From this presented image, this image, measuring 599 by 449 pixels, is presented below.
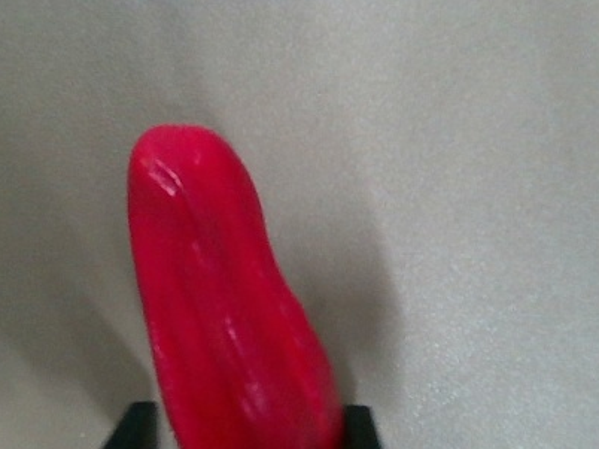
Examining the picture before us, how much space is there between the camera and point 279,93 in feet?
0.462

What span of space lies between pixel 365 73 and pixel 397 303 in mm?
58

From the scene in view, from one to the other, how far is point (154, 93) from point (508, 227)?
0.308ft

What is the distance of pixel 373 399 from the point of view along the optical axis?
0.499ft

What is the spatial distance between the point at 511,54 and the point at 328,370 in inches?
3.45

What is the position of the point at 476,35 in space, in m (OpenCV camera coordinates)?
(0.042, -0.045, 0.140)

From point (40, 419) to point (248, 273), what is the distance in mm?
76

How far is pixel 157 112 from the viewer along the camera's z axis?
5.55 inches

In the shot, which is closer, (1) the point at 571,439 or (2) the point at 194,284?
(2) the point at 194,284

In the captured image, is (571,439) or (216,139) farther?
(571,439)

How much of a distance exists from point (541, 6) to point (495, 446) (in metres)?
0.113

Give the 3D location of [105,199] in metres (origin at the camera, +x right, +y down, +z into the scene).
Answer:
(-0.049, -0.006, 0.144)

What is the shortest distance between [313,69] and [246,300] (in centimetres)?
5.8

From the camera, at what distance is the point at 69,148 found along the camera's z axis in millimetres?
142

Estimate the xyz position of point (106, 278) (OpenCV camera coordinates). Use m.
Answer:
(-0.050, 0.014, 0.147)

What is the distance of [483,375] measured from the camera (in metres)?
0.152

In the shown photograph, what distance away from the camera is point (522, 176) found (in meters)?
0.144

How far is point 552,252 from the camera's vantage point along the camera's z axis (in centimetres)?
14.7

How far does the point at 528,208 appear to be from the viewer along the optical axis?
5.72 inches

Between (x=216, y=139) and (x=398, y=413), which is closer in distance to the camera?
(x=216, y=139)

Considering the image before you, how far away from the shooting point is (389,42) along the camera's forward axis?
140mm
